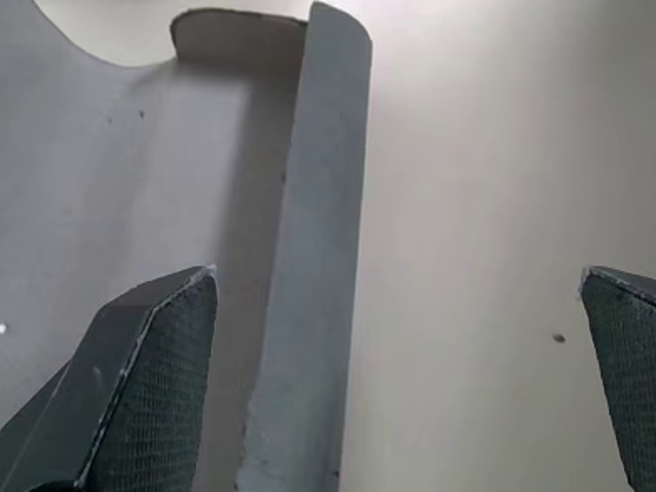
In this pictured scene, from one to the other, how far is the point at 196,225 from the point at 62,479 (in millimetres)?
119

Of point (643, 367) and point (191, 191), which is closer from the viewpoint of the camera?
point (643, 367)

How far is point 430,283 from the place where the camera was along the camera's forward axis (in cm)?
16.8

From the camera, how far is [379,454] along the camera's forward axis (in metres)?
0.15

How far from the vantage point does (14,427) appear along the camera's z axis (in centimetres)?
6.4

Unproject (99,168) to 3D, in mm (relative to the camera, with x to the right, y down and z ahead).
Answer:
(-63, -22, 183)

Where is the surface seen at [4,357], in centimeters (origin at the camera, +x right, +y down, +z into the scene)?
(-7.5, 2.6, 15.3)

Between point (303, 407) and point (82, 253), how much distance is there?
3.06 inches

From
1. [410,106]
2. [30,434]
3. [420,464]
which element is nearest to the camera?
[30,434]

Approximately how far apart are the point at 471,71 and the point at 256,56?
66 mm

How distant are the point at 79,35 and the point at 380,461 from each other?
0.16 m

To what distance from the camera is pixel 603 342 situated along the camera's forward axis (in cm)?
9.7

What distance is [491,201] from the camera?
18.0 centimetres

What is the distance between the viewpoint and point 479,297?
0.17m

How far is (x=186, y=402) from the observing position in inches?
3.55

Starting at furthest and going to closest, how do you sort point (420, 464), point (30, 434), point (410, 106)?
1. point (410, 106)
2. point (420, 464)
3. point (30, 434)

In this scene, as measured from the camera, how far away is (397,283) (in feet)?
0.55

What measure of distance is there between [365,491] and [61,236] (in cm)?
10.0

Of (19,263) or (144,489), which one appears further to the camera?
(19,263)

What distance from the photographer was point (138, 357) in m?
0.07

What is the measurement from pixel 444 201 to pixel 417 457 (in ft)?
0.23

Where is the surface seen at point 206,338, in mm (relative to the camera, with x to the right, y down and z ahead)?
(-19, 14, 102)

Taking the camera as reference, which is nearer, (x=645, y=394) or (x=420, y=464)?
(x=645, y=394)
